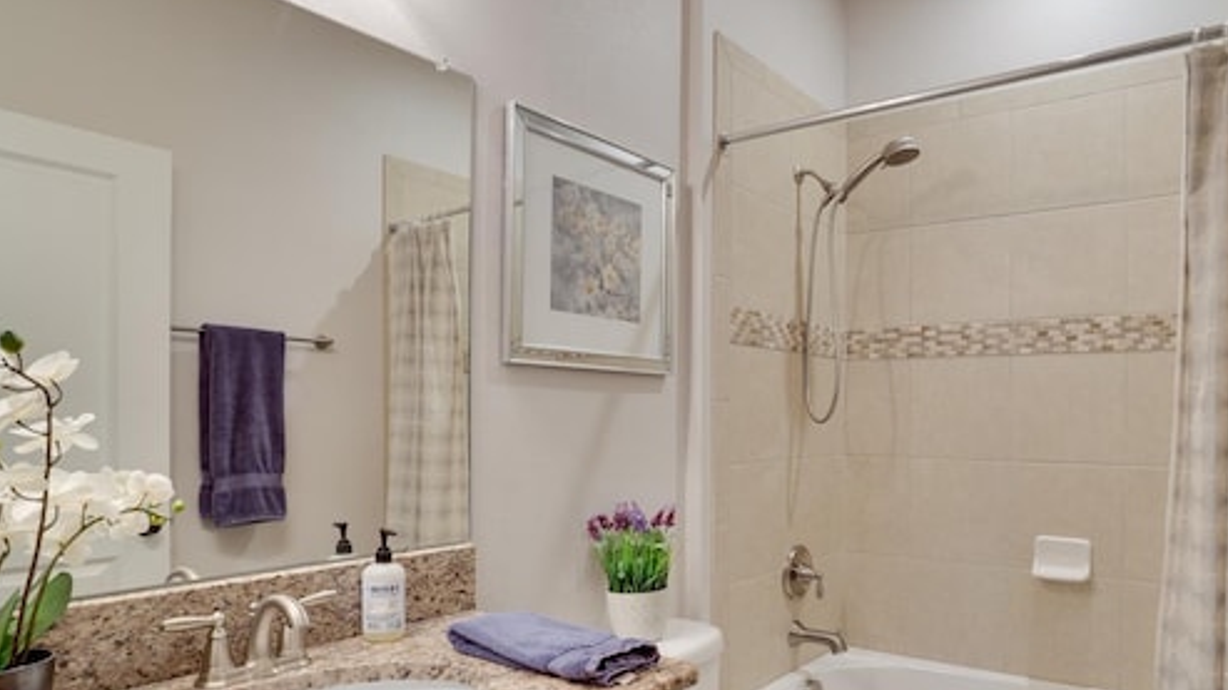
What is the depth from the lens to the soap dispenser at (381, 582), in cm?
124.5
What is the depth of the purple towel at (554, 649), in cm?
115.8
